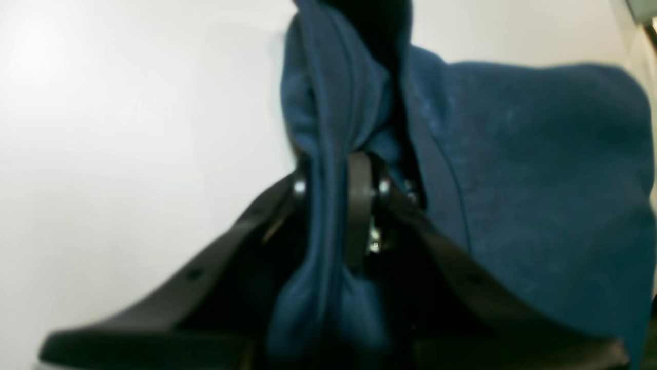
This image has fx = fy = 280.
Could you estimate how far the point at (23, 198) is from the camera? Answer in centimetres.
9 cm
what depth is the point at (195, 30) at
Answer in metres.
0.12 m
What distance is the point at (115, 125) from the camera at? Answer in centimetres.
10 cm
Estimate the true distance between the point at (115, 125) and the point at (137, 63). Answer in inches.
1 in
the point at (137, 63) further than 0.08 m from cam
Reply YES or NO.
YES
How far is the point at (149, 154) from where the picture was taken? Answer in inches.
4 in
